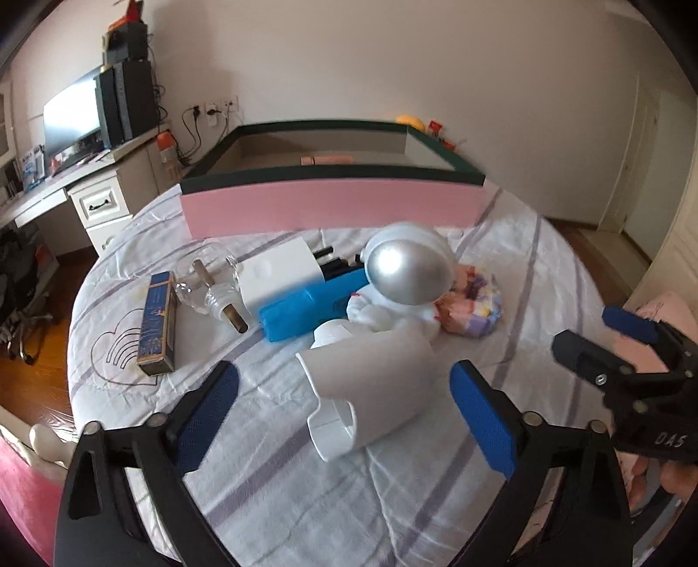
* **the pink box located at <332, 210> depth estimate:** 22 cm
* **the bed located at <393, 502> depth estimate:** 9 cm
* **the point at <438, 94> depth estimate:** 110 cm
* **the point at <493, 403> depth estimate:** 7 cm
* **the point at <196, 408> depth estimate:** 7 cm
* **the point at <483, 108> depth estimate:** 115 cm
